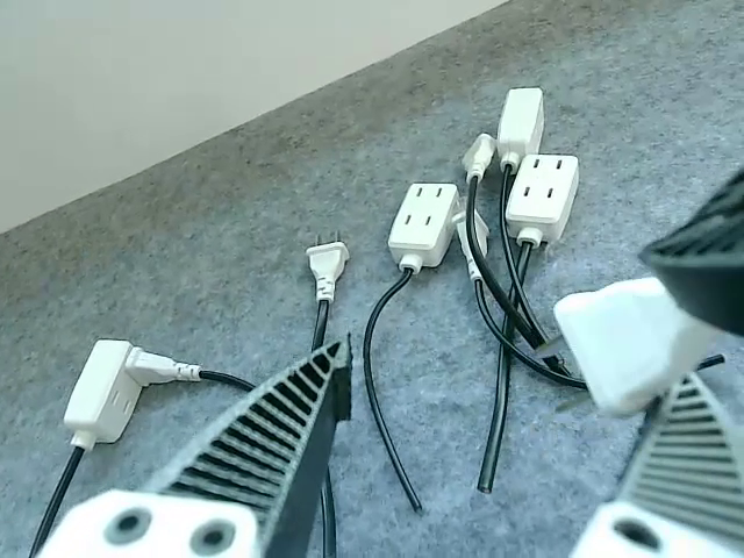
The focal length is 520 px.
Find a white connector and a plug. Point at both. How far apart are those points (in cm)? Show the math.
White connector: pixel (422, 231), depth ≈ 27.9 cm
Plug: pixel (523, 116), depth ≈ 30.3 cm
Gap across the image ≈ 9.1 cm
Depth gap = 30.3 − 27.9 = 2.4 cm
Straight-line distance = √(gap across the image² + depth gap²) = √(9.1² + 2.4²) = 9.4 cm
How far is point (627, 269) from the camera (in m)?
0.249
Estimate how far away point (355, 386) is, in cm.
25.2
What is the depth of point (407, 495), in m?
0.210
